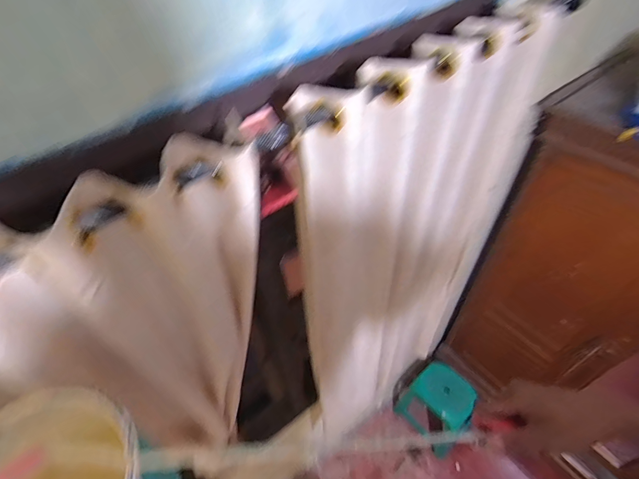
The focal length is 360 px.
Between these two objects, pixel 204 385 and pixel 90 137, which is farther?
pixel 204 385

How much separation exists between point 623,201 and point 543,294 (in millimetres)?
618

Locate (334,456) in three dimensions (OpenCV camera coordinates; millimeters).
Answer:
(94, 1400, 2256)

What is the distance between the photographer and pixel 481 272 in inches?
73.69

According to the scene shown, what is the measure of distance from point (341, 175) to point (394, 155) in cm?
13.3

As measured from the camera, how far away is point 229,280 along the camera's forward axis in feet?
2.006

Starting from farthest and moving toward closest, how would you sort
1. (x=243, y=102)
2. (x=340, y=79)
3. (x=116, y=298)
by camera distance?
(x=340, y=79) → (x=243, y=102) → (x=116, y=298)

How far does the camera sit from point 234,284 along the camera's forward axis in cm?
61.8

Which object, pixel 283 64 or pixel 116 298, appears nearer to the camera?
pixel 116 298

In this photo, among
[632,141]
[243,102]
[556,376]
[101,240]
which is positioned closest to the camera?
[101,240]

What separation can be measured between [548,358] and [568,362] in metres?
0.081

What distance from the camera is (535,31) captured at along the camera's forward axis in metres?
0.758

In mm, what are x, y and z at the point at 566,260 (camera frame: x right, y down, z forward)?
(1026, 92, 1524)

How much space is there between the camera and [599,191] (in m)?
1.223

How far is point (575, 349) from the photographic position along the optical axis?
1.680 m

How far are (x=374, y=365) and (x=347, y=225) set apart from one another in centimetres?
121.8

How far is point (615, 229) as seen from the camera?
1292mm

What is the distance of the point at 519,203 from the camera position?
1.510 m

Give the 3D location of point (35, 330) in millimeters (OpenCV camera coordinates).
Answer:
(-358, 116, 432)

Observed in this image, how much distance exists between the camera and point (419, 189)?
0.847 metres

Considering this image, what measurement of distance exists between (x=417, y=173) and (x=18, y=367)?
0.750m

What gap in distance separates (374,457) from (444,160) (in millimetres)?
2108

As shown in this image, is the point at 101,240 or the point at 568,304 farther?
the point at 568,304
